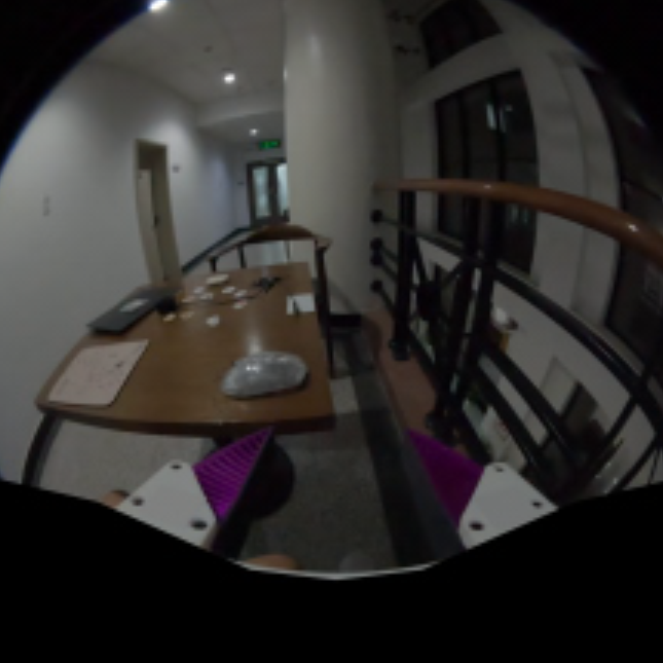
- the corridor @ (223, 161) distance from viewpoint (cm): 499
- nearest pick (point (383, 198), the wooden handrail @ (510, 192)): wooden handrail @ (510, 192)
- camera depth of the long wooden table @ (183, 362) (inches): 17
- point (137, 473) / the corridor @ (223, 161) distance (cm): 638
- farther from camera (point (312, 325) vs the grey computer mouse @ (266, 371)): point (312, 325)
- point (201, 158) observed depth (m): 3.83
